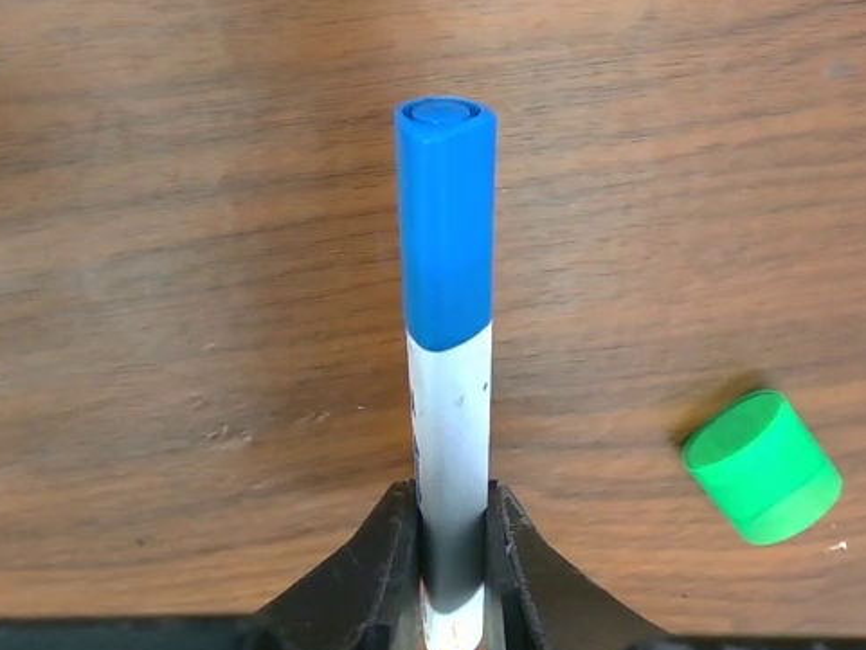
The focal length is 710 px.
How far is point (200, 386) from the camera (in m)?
0.140
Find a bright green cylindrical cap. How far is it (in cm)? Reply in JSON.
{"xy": [755, 458], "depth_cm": 15.3}
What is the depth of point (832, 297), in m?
0.152
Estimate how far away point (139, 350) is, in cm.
13.4
